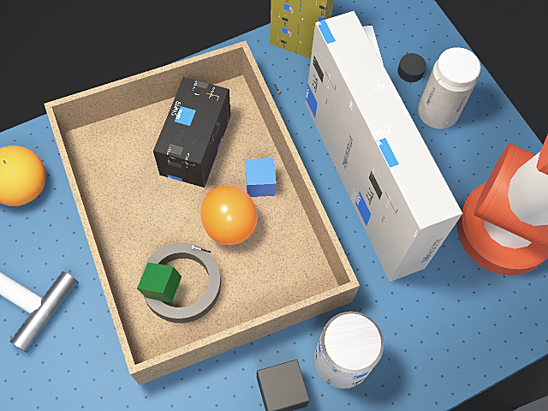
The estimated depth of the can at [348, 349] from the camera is 825mm.
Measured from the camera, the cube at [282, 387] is 863mm away.
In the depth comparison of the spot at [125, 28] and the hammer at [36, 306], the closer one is the hammer at [36, 306].
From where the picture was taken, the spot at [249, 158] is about 1042mm away.
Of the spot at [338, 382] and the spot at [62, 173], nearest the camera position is the spot at [338, 382].
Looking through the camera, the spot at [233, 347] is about 926mm away.
